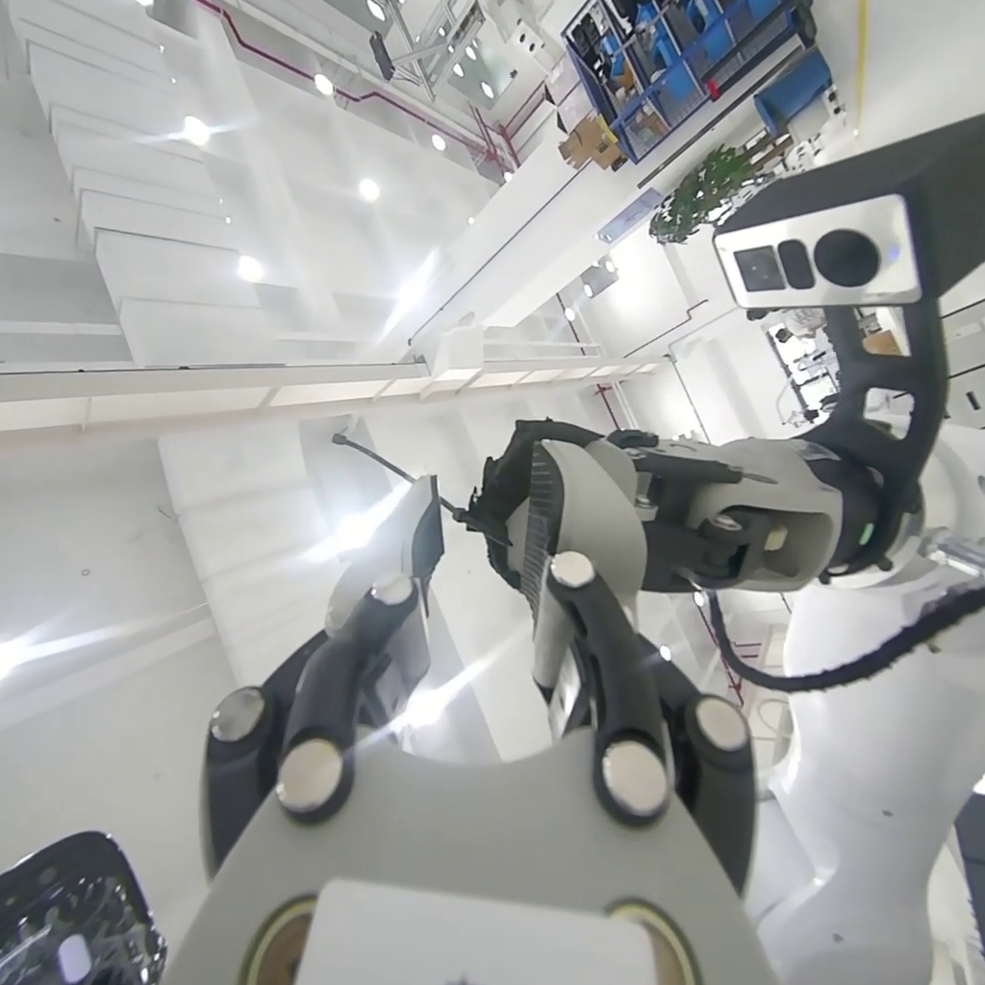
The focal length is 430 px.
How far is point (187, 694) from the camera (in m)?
3.705
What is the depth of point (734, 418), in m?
6.331
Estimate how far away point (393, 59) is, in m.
3.279
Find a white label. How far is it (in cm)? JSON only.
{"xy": [381, 947], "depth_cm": 4.5}
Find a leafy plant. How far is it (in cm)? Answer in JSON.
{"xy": [723, 171], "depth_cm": 457.1}
